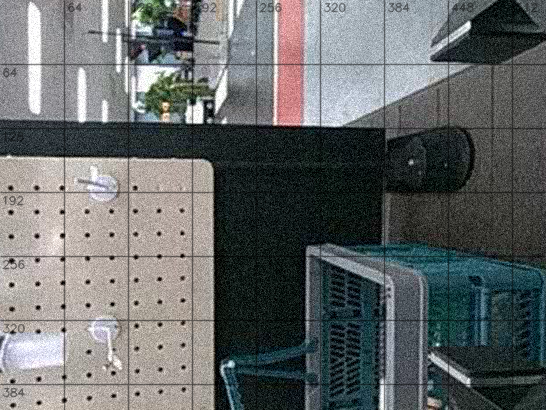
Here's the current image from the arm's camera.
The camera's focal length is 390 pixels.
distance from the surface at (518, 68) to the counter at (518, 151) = 8 centimetres
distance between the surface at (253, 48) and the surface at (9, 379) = 310 centimetres
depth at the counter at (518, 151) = 37 centimetres
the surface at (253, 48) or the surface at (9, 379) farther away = The surface at (253, 48)
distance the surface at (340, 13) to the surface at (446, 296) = 219 centimetres
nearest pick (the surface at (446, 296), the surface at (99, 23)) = The surface at (446, 296)
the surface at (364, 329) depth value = 49 centimetres
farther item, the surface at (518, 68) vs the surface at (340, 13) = The surface at (340, 13)
